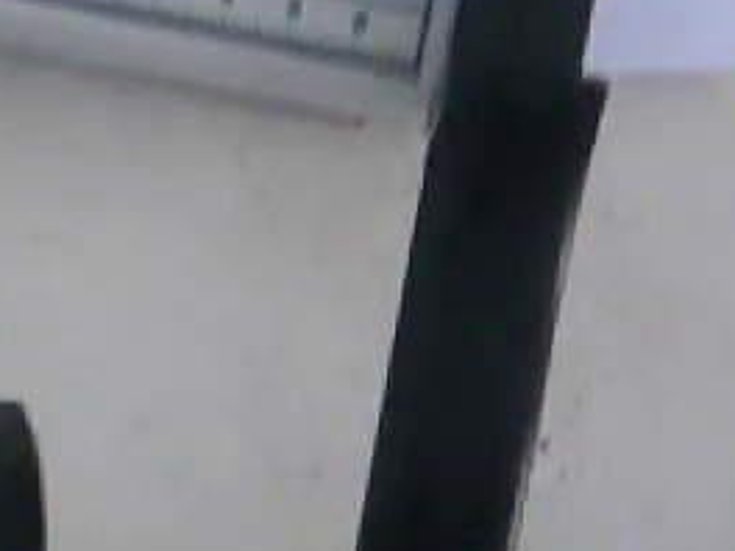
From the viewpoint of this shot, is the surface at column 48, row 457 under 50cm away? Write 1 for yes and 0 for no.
1
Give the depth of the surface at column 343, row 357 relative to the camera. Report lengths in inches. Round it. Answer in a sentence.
In this image, the depth of the surface at column 343, row 357 is roughly 9in.
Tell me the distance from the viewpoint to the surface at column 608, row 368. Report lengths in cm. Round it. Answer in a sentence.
The z-distance from the camera to the surface at column 608, row 368 is 23cm.
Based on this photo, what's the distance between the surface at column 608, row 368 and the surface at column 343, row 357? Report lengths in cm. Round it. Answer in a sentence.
Measured point to point, the surface at column 608, row 368 and the surface at column 343, row 357 are 4cm apart.
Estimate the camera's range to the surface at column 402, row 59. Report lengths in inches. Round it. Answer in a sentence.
The estimated depth of the surface at column 402, row 59 from the camera is 8in.
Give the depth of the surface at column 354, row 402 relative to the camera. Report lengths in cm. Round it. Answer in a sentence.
Relative to the camera, the surface at column 354, row 402 sits at a depth of 23cm.
